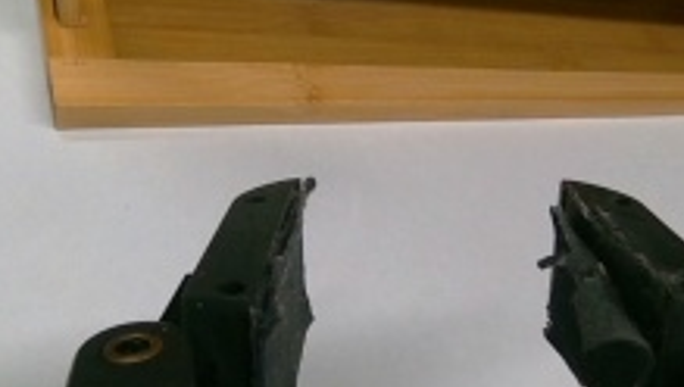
The estimated depth of the spot at pixel x=641, y=195 from the camera is 0.268 m.
The spot at pixel x=288, y=344 sits 0.090 m from the camera.
The camera sees the spot at pixel x=485, y=257 at a depth of 0.219 m.
Depth-wise, of the spot at pixel x=657, y=354 and the spot at pixel x=217, y=76, the nearer is the spot at pixel x=657, y=354.
The spot at pixel x=17, y=60 appears at a camera distance of 0.212 m.
A string stretched from the spot at pixel x=17, y=60 to the spot at pixel x=641, y=195 would measure 0.232 m.
The distance between the camera and the spot at pixel x=176, y=79 comes out to 0.216 m.
